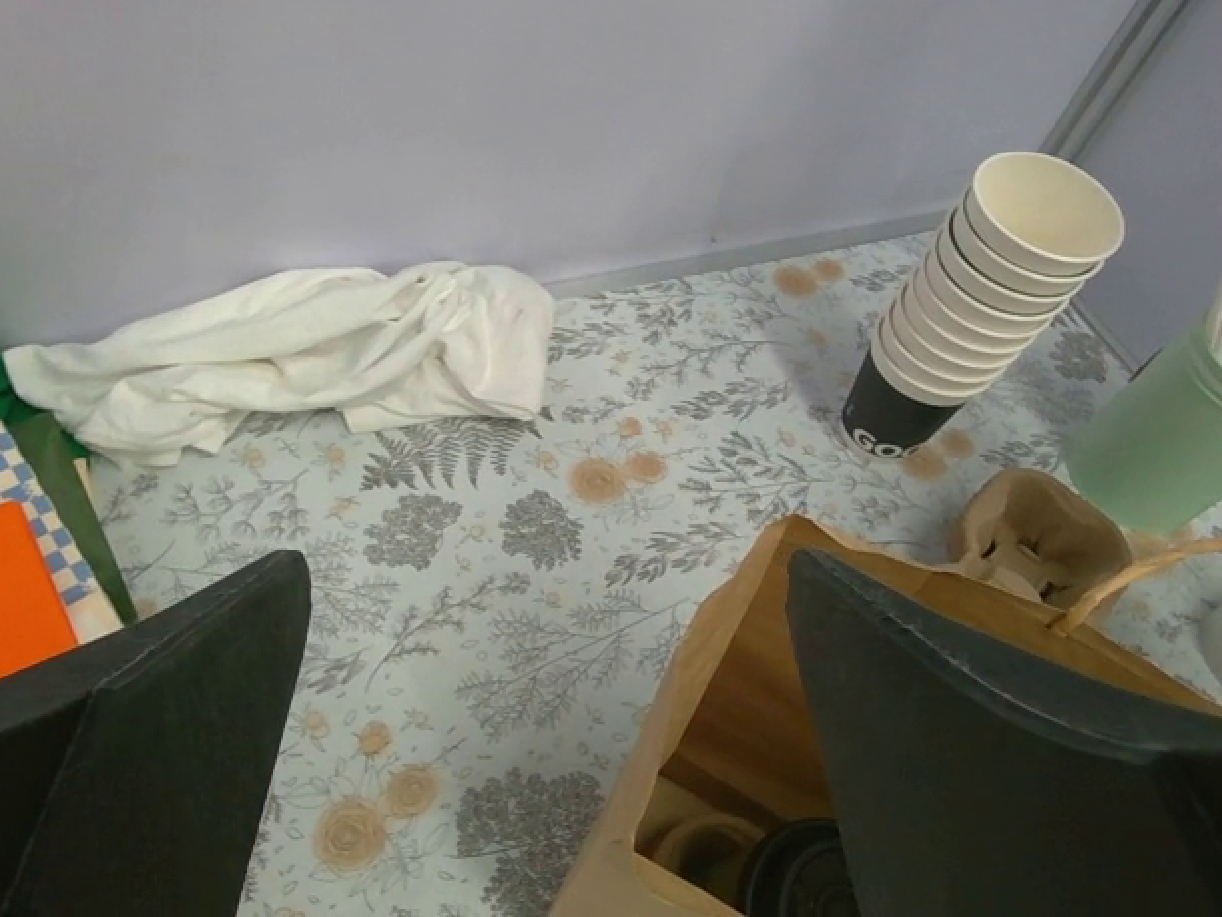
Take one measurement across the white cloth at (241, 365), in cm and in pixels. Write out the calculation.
True size ~ 38.4 cm
Edge pixels: (21, 395), (551, 325)
Size in the image = sqrt((551 - 21)**2 + (395 - 325)**2) = 535 px
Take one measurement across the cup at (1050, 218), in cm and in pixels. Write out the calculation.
True size ~ 8.8 cm
Edge pixels: (973, 179), (1116, 251)
Size in the image = sqrt((1116 - 973)**2 + (251 - 179)**2) = 160 px
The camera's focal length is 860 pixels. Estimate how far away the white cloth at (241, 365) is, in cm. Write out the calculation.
Depth = focal length * true size / size in the image = 860 * 38.4 / 535 = 61.7 cm
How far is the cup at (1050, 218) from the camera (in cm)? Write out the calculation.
Depth = focal length * true size / size in the image = 860 * 8.8 / 160 = 47.3 cm
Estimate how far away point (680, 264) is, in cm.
78.0
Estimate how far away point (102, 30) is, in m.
0.466
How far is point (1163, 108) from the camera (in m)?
0.753
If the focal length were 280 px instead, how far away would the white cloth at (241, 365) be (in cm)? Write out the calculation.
Depth = focal length * true size / size in the image = 280 * 38.4 / 535 = 20.1 cm
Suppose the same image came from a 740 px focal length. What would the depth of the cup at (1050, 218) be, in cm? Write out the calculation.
Depth = focal length * true size / size in the image = 740 * 8.8 / 160 = 40.7 cm
